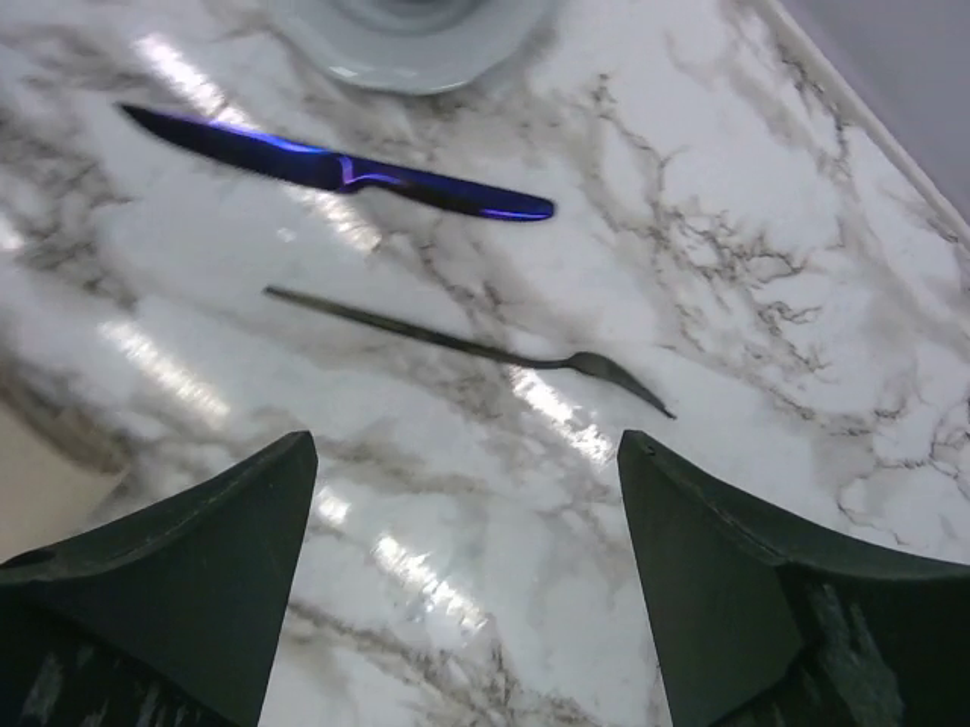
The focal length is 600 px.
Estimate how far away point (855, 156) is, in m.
0.316
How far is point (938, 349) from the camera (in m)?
0.333
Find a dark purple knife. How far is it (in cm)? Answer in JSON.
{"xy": [278, 158], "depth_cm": 29.2}
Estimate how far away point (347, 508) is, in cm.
31.8
